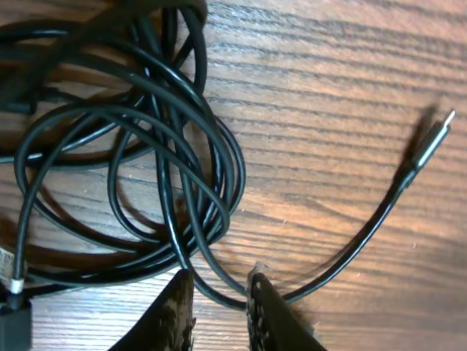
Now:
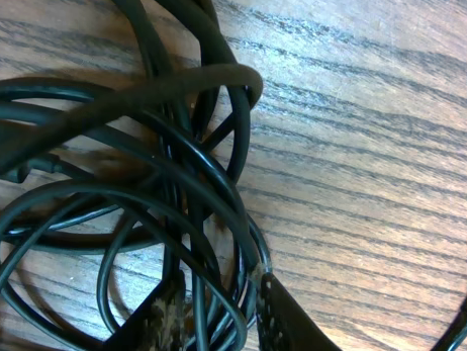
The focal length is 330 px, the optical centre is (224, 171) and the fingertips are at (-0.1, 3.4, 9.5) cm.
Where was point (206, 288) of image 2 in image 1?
[193, 183]
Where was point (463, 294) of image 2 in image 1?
[396, 166]
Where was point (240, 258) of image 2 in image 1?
[216, 155]
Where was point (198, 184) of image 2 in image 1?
[175, 96]
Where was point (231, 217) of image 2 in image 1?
[205, 120]
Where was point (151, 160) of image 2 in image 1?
[134, 81]
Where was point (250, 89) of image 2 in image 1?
[197, 9]
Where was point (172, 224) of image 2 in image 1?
[159, 134]
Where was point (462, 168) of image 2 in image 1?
[388, 61]
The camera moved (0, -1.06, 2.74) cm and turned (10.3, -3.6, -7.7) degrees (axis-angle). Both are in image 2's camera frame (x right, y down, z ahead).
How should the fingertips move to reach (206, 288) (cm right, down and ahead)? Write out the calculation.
Same point in image 1: (193, 183)
Lens distortion: small
With the camera's turn undone = (193, 183) rotated by (-10.3, 3.6, 7.7) degrees = (208, 240)
Disparity in y = 240 - 288 = -48 px
Pixels from centre = 240 - 171 = 69 px
Depth = (focal length * move down - pixels from centre * move ahead) / disparity = (330 * (-1.06) - 69 * 2.74) / (-48) = (-349.8 - 189.06) / (-48) = -538.86 / (-48) = 11.2 cm
Right of the camera = (x - centre x) * depth / focal length = (206 - 224) * 11.2 / 330 = -0.6 cm
Down from the camera = (y - centre y) * depth / focal length = (288 - 171) * 11.2 / 330 = 4.0 cm
From the fingertips = (right, down, depth) - fingertips = (-0.6, 4.0, 11.2) - (-0.1, 3.4, 9.5) = (-0.5, 0.6, 1.7) cm
Would the fingertips close on that exact spot? maybe
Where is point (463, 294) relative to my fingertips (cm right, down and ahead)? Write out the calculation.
Same point in image 1: (396, 166)
Lens distortion: small
With the camera's turn undone = (396, 166) rotated by (-10.3, 3.6, 7.7) degrees = (422, 253)
Disparity in x = 422 - 463 = -41 px
Pixels from centre = 422 - 224 = 198 px
Depth = (focal length * move right - pixels from centre * move ahead) / disparity = (330 * 0 - 198 * 2.74) / (-41) = (0 - 542.52) / (-41) = -542.52 / (-41) = 13.2 cm
Right of the camera ≈ 9.7 cm
Down from the camera ≈ 5.0 cm
From the fingertips = (right, down, depth) - fingertips = (9.7, 5.0, 13.2) - (-0.1, 3.4, 9.5) = (9.8, 1.6, 3.7) cm
Would the fingertips close on that exact spot? no
